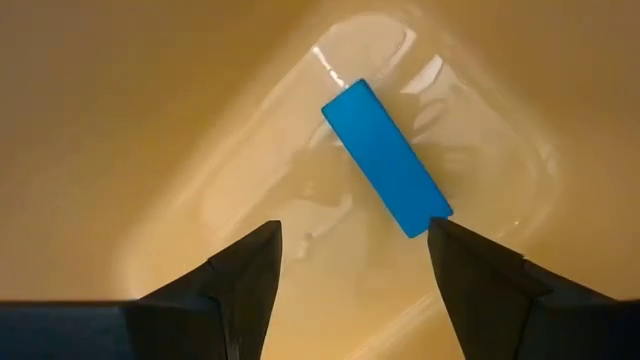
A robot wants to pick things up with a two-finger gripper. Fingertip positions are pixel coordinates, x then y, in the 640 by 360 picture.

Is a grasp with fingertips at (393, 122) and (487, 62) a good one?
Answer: No

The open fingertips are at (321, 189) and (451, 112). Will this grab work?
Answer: Yes

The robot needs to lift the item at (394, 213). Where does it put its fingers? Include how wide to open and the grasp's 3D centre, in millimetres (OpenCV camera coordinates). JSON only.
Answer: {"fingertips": [[345, 184], [428, 128]], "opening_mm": 46, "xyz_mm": [29, -12, 151]}

